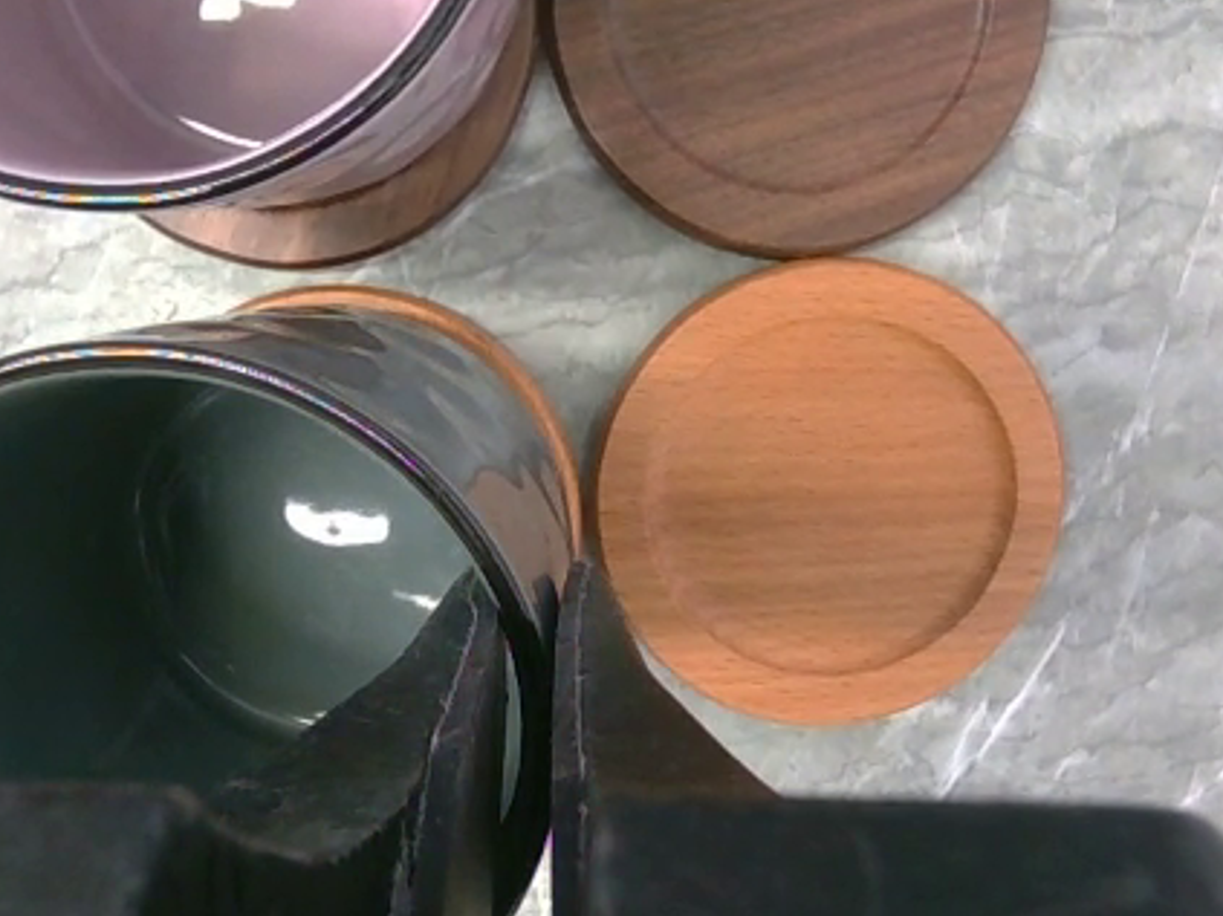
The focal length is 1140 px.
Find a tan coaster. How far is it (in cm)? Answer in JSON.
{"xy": [828, 495], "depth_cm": 21.5}
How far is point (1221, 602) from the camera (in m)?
0.227
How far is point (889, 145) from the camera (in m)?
0.205
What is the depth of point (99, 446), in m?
0.170
